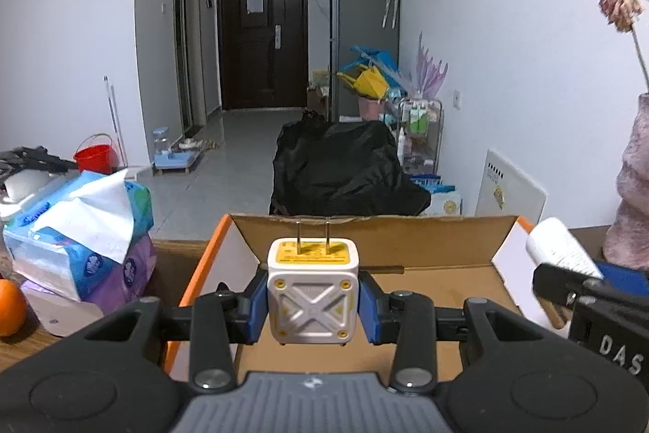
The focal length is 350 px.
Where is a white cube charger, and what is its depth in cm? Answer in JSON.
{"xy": [312, 282], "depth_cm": 13.3}
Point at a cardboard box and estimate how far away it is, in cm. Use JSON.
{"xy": [450, 259], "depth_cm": 37.1}
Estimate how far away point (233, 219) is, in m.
0.35
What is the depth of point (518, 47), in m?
1.00
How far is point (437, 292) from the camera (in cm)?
34.0
